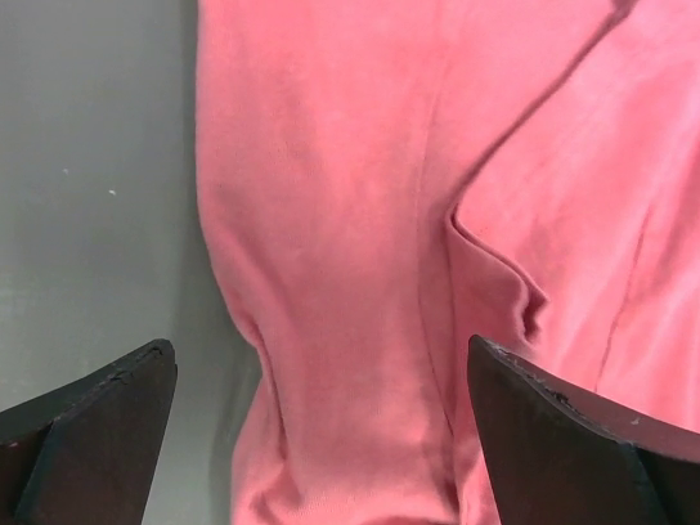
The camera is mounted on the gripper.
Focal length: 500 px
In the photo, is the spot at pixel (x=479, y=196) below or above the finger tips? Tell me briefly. In the photo, the spot at pixel (x=479, y=196) is above the finger tips.
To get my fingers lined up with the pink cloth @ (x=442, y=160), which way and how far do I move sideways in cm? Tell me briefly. Close to 4.3 cm to the right.
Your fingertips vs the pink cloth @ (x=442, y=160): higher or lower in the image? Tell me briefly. The fingertips are lower in the image.
